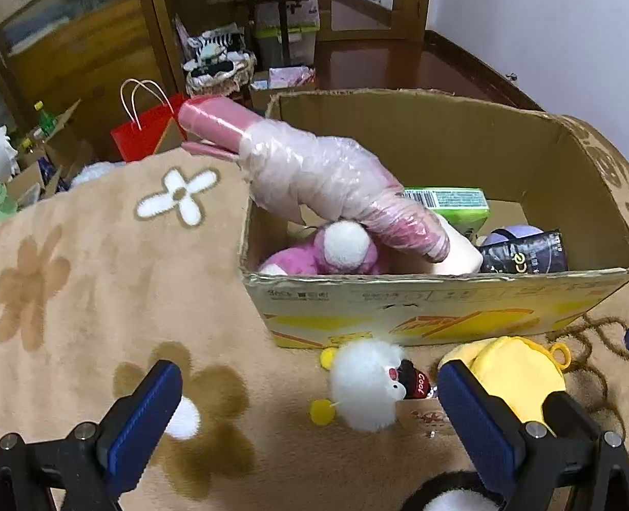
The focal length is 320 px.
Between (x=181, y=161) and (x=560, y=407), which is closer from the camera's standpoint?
(x=560, y=407)

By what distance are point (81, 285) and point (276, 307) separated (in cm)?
22.6

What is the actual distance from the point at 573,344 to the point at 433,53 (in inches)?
80.83

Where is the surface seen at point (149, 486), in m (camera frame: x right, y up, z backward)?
(-0.117, -0.161, -0.156)

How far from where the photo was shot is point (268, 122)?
12.9 cm

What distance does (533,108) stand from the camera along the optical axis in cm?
114.5

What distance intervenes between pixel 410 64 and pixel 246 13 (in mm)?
924

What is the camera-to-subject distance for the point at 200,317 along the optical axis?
230 mm

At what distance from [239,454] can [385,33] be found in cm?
219.0

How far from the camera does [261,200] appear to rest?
13.9 cm

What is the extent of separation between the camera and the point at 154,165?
0.334 meters

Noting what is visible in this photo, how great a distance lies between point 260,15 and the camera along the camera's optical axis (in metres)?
1.065

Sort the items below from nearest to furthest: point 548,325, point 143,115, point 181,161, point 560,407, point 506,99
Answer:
point 560,407
point 548,325
point 181,161
point 143,115
point 506,99

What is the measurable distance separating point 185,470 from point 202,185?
261 millimetres

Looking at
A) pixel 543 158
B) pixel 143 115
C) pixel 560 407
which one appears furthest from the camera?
pixel 143 115

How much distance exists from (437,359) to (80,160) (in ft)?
3.824

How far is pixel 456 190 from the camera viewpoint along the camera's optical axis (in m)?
0.215

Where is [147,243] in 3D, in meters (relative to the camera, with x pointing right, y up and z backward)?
(-0.158, 0.013, -0.270)

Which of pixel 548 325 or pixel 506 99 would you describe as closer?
pixel 548 325

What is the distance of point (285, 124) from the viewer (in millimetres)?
131

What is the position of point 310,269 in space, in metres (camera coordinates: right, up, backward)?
(-0.002, -0.007, -0.150)

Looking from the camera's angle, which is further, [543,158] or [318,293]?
[543,158]

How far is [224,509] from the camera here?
15.2cm
